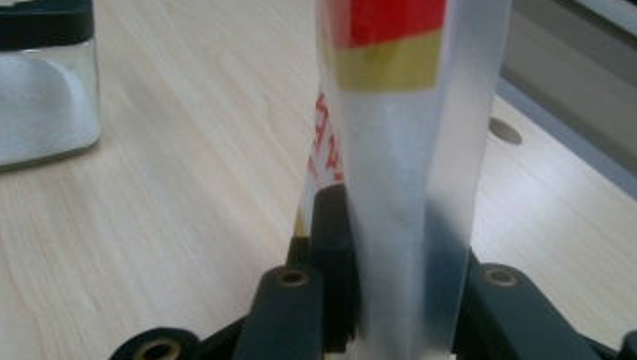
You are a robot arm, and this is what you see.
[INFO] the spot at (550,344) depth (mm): 54
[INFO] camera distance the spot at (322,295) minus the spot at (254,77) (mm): -276
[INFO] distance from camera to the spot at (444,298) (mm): 67
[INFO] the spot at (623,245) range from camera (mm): 345
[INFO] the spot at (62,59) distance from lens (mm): 185
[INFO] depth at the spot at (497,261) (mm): 271
